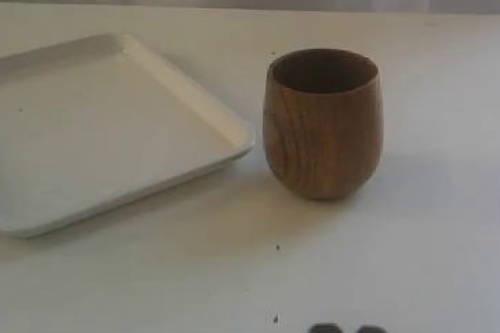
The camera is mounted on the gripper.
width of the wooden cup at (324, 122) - 0.08 m
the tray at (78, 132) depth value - 0.52 m
